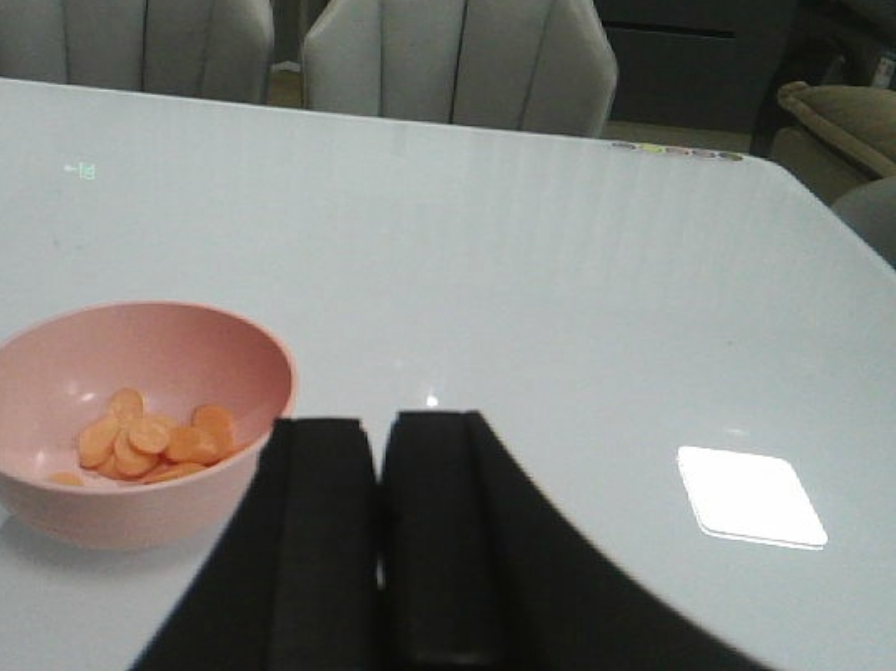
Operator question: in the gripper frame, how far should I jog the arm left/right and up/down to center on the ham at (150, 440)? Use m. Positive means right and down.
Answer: [-0.097, 0.134]
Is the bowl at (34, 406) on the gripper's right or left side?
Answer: left
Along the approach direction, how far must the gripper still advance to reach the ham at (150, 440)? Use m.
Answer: 0.211
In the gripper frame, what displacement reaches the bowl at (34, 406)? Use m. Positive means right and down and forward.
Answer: [-0.146, 0.117, 0.212]
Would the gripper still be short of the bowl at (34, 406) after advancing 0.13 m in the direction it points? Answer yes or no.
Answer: yes
